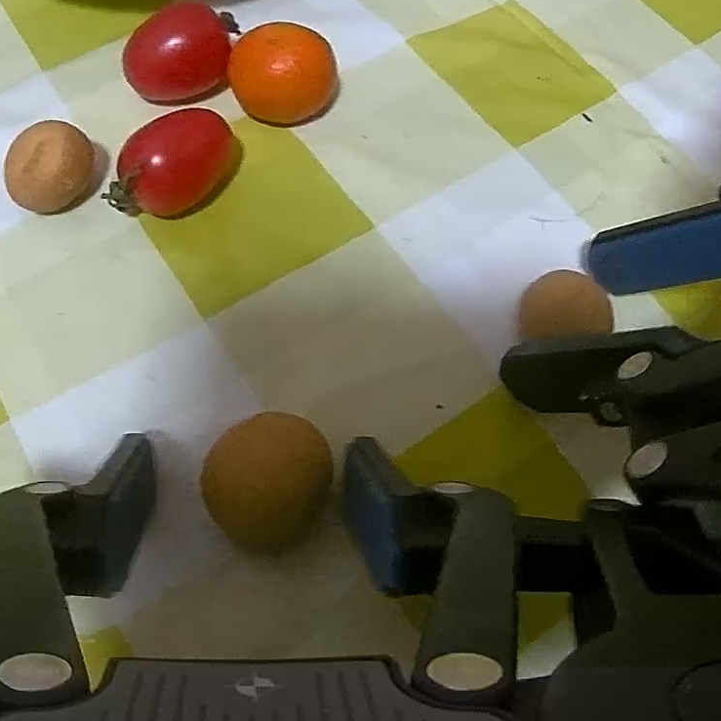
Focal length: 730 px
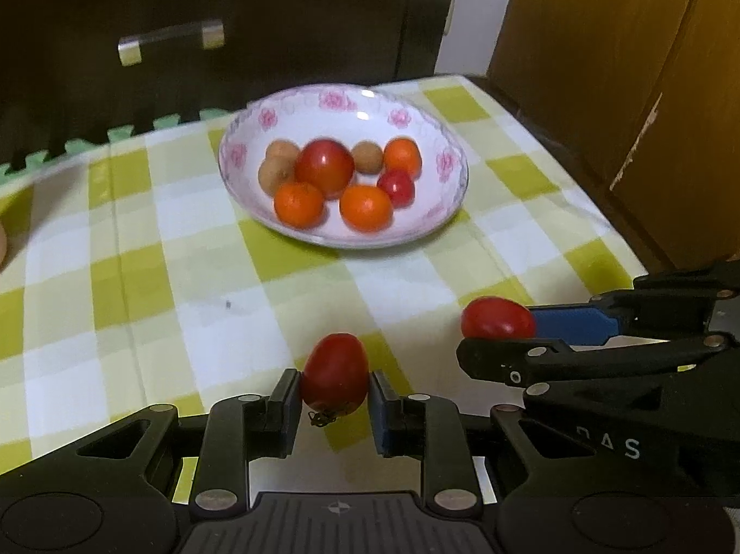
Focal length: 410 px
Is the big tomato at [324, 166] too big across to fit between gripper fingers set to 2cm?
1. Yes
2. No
1
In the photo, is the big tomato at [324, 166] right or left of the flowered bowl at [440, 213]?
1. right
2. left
2
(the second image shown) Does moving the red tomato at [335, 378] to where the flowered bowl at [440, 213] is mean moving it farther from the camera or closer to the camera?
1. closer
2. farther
2
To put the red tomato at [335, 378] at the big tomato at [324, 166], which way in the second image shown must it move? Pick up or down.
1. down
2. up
2
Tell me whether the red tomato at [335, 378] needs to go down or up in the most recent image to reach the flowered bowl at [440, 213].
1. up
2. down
1
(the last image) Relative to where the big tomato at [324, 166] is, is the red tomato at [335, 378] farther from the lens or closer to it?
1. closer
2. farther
1
